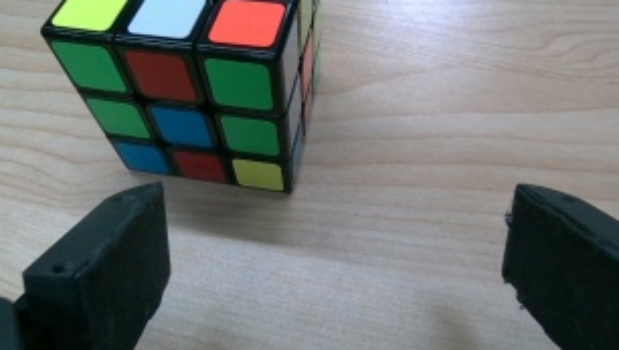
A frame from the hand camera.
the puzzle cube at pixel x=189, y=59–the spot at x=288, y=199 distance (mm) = 57
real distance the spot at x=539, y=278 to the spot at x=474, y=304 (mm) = 41
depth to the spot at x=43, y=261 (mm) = 63
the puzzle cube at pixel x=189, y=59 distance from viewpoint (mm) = 96
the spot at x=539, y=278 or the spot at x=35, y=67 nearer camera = spot at x=539, y=278
